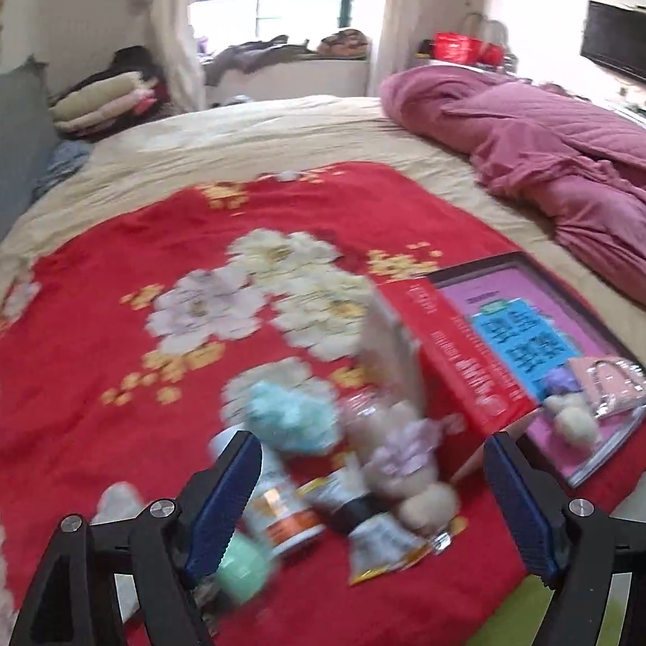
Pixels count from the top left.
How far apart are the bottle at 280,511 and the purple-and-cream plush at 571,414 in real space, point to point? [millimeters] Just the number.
270
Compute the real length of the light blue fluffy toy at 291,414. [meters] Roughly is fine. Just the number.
0.08
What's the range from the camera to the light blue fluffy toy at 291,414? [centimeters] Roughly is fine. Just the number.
28
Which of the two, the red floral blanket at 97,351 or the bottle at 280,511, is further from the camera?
red floral blanket
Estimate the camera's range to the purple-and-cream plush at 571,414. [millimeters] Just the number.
296
